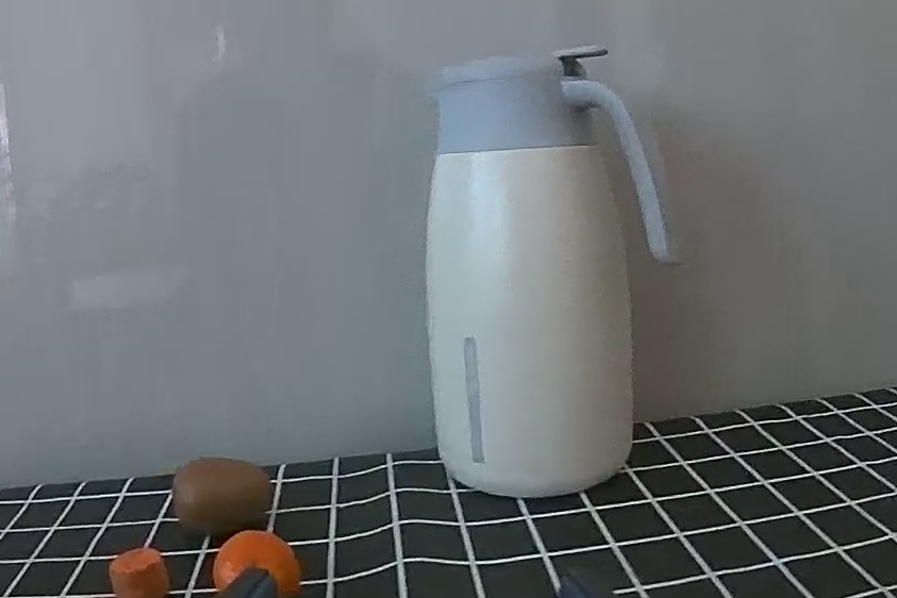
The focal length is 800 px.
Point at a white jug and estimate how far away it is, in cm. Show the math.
Pixel: (529, 317)
Opposite edges: (550, 55), (550, 494)
Size in the image = 494 - 55 = 439 px
Real size ≈ 25.9 cm
Distance = focal length × real size / size in the image = 800 × 25.9 / 439 = 47.2 cm
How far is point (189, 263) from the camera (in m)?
0.561
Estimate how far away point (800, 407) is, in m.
0.583
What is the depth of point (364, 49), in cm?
52.7
